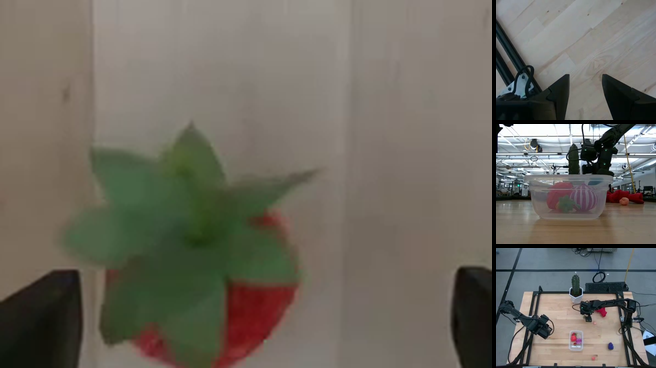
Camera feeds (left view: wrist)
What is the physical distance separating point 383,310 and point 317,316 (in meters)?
0.013

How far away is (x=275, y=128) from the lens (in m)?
0.132

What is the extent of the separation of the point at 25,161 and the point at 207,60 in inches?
1.52

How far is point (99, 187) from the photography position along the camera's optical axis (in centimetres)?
12.9

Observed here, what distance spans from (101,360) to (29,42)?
0.202ft

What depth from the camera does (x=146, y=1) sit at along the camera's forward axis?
128mm

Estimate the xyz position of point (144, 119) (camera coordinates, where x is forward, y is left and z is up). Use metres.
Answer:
(0.130, 0.019, 0.012)

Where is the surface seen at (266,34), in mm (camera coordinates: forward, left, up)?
(130, -4, 28)

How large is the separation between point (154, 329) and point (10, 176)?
0.144 ft

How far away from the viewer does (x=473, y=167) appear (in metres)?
0.137

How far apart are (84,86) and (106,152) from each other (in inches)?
0.50

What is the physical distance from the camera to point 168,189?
0.124 meters

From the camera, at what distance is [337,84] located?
13.2cm

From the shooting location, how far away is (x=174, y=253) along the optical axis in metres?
0.115

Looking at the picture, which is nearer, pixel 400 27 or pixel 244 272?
pixel 244 272

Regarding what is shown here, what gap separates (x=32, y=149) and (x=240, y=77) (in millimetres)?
41

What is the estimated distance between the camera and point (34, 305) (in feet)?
0.290

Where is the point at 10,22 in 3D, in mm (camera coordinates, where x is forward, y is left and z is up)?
(127, 43, 30)

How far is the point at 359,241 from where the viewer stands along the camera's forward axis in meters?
0.137

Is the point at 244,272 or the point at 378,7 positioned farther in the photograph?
the point at 378,7
